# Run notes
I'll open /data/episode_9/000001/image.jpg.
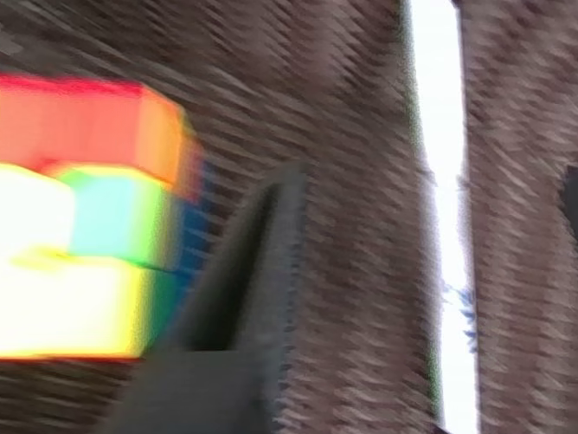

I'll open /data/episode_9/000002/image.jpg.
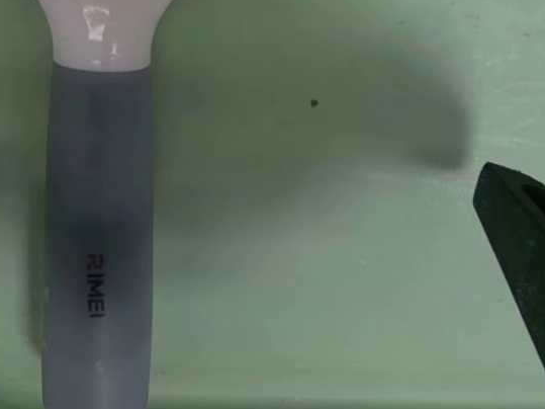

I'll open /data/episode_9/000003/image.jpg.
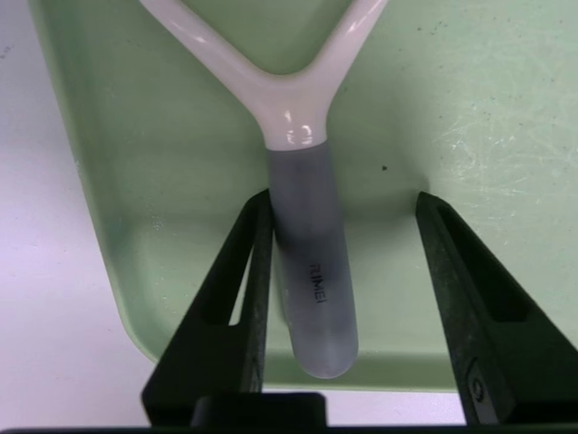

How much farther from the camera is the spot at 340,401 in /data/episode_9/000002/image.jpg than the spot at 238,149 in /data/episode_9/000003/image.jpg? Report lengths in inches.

2.2 in.

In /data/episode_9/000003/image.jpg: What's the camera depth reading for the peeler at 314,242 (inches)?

4.6 in.

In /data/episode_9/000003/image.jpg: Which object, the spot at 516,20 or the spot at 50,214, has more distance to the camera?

The spot at 50,214.

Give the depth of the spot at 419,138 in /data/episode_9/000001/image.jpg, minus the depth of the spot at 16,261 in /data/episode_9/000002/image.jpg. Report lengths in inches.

1.9 in.

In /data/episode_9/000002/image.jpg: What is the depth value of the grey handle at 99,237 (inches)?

4.7 in.

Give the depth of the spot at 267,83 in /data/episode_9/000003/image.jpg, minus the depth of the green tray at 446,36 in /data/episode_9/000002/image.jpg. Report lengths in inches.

-1.3 in.

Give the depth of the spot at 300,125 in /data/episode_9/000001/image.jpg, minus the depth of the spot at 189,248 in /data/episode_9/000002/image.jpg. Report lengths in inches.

1.9 in.

